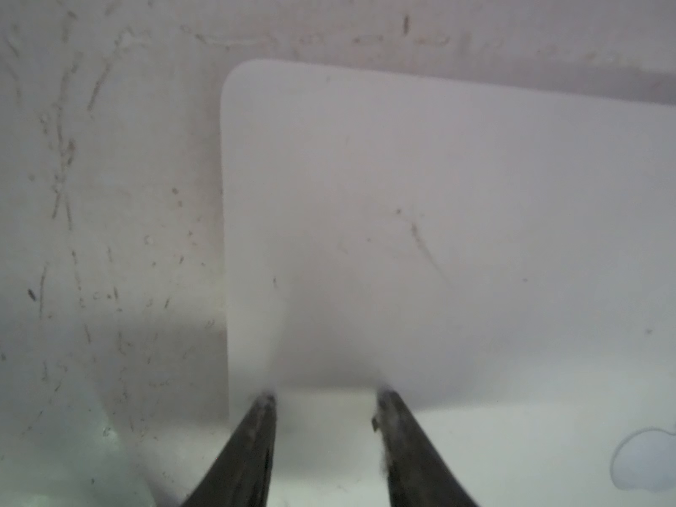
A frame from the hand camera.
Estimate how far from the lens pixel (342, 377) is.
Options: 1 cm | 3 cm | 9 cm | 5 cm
9 cm
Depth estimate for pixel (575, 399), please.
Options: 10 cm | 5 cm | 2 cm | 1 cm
10 cm
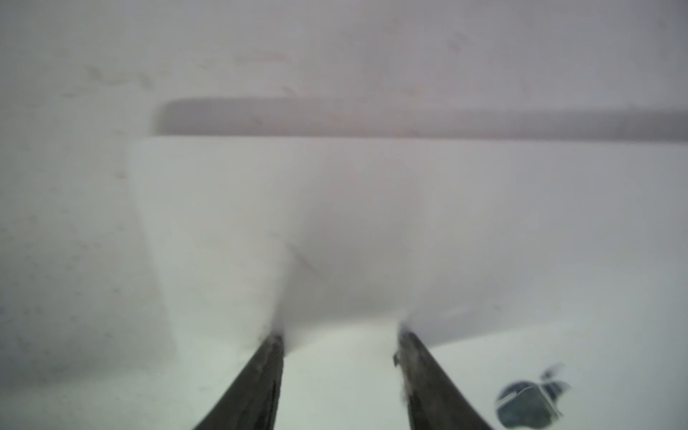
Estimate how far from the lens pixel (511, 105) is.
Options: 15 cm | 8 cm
8 cm
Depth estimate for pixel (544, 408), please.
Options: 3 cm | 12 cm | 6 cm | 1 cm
12 cm
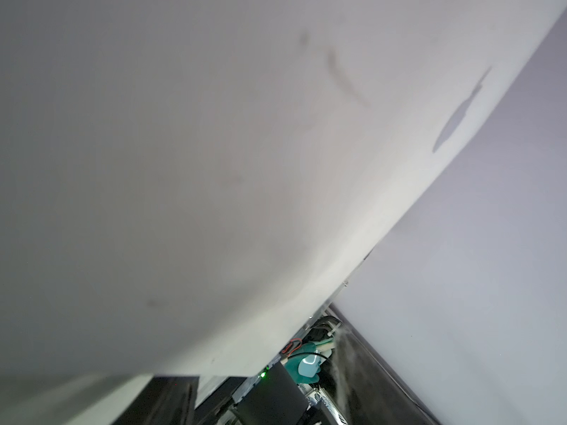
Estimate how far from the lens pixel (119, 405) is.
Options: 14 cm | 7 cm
7 cm
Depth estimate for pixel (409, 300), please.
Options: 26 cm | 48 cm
48 cm
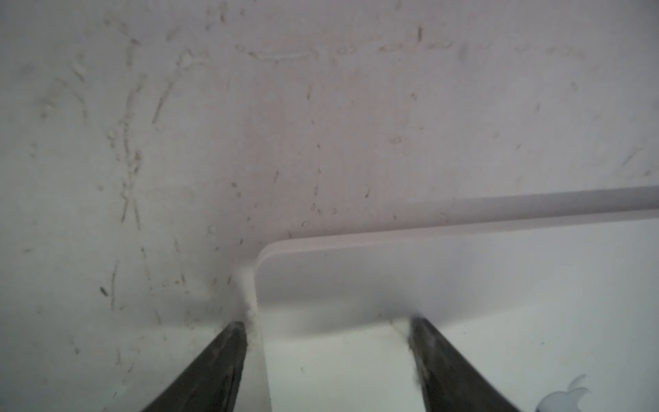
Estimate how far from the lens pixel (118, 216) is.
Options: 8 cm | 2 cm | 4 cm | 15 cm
8 cm
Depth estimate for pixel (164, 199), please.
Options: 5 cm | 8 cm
8 cm
